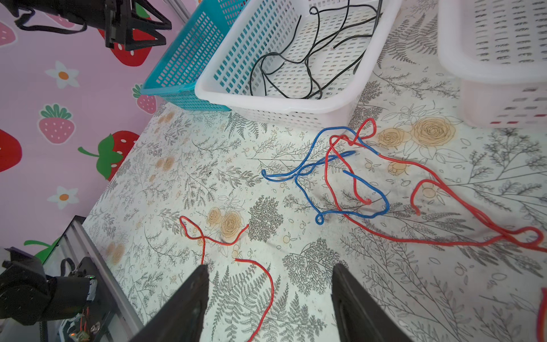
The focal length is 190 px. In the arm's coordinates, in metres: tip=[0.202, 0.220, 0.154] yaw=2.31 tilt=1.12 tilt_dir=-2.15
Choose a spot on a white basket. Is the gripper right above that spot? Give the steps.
White basket: at (493, 33)
Going straight down, the gripper lands at: (330, 289)
Gap right in the picture ≈ 0.242 m
Gap up in the picture ≈ 0.238 m
Picture right, in the arm's axes = (cos(yaw), sin(yaw)) = (cos(2.31), sin(2.31)) = (-0.674, 0.739)
Picture up, in the arm's axes = (-sin(yaw), cos(yaw)) = (-0.739, -0.674)
Move = gap right · picture right + gap up · picture up = 0.242 · (-0.674, 0.739) + 0.238 · (-0.739, -0.674) = (-0.339, 0.018) m
Target = tip + move = (0.202, 0.220) + (-0.339, 0.018) = (-0.137, 0.238) m
Length of the move = √((-0.339)² + 0.018²) = 0.339 m
Lined up (within 0.02 m)? 0.339 ≥ 0.02, so no
